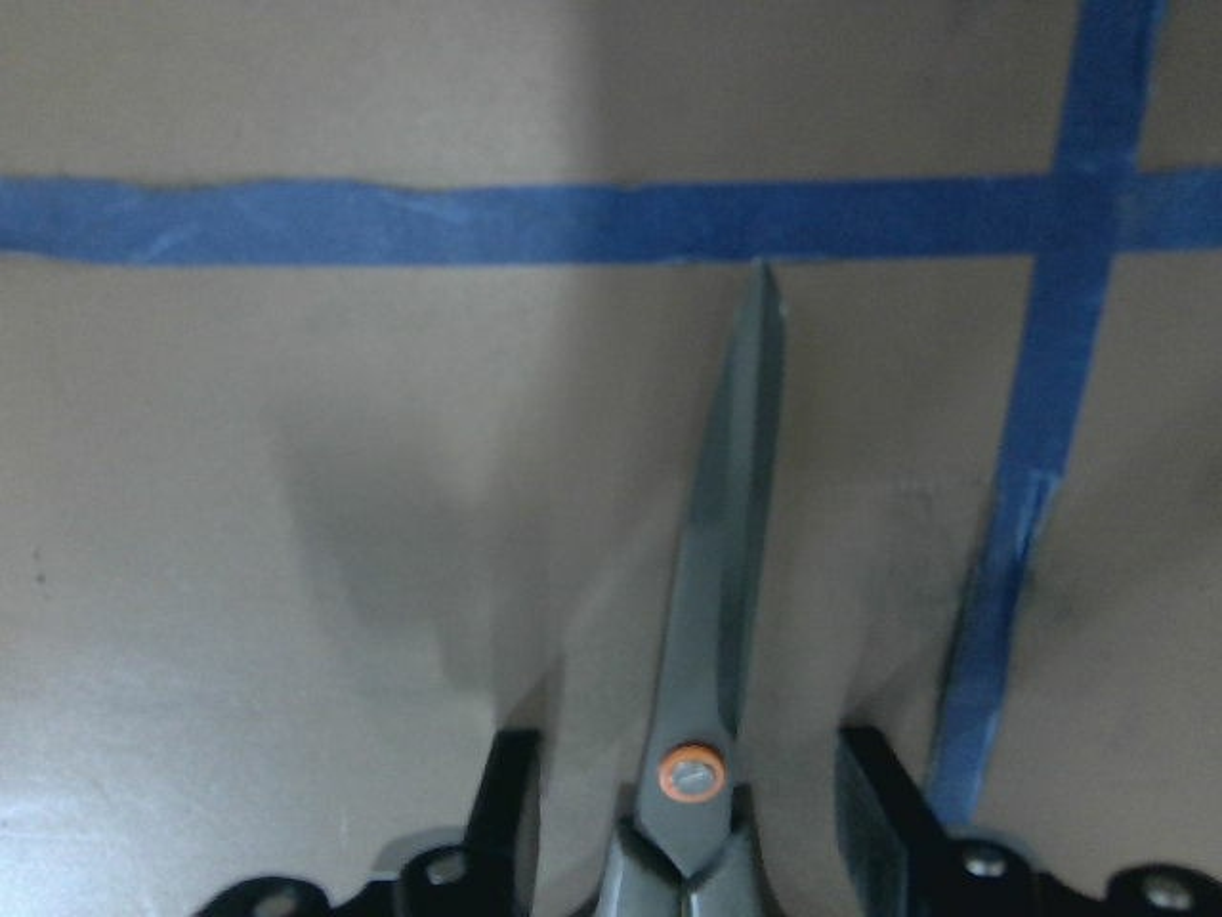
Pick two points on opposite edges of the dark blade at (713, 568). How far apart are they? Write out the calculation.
True size ≈ 1.2 cm
Opposite edges: (679, 564), (759, 574)
Size in the image = √((759 - 679)² + (574 - 564)²) = 81 px
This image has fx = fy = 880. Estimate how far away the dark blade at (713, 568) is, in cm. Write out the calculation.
Distance from the camera = focal length × true size / size in the image = 880 × 1.2 / 81 = 13.0 cm
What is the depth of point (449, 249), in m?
0.114
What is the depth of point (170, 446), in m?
0.127
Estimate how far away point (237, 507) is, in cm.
13.1
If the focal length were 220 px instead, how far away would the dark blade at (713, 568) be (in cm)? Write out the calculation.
Distance from the camera = focal length × true size / size in the image = 220 × 1.2 / 81 = 3.3 cm
